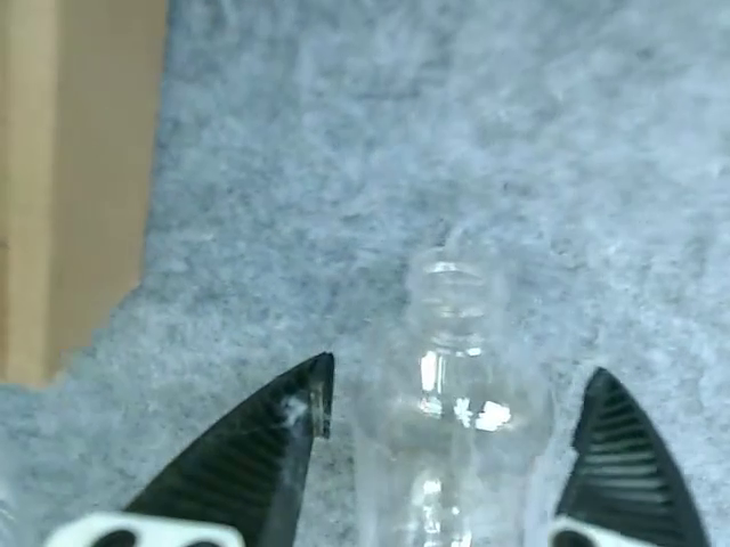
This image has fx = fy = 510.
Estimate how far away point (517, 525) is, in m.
0.147
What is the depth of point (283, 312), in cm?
12.3
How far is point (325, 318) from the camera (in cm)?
12.4
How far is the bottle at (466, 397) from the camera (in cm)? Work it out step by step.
Physical size ≈ 5.0 cm
Edges: (356, 397), (551, 397)
Size in pixels = 551 - 356 = 195 px
Depth = focal length * physical size / size in pixels = 510 * 5.0 / 195 = 13.1 cm
